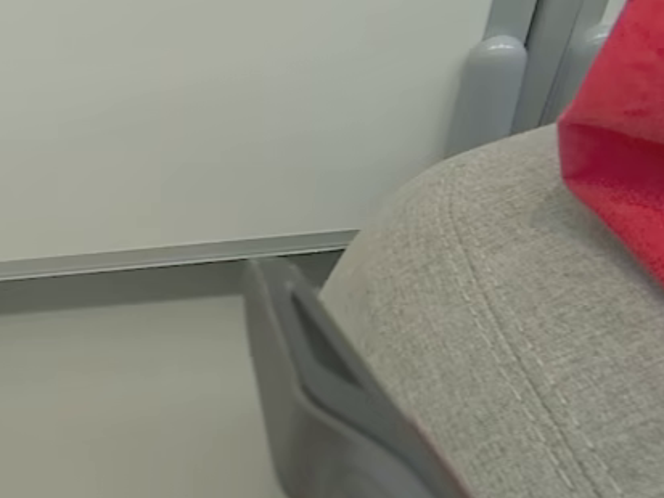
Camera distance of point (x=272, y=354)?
About 0.099m.

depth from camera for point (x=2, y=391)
About 0.583m.

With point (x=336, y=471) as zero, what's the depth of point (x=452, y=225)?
About 0.200m.

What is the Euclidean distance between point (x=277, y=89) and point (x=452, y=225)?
About 0.295m.

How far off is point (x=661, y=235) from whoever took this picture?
About 0.234m.

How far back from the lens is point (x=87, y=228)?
About 0.585m.

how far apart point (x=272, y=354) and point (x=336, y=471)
About 0.019m.

